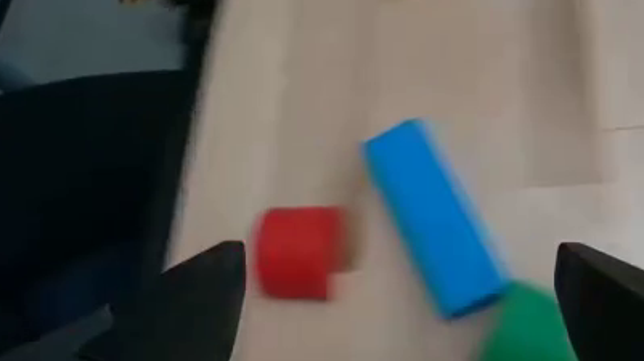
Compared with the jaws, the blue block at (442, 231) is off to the right.
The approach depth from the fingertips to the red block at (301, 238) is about eight centimetres.
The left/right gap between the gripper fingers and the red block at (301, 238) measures three centimetres to the left.
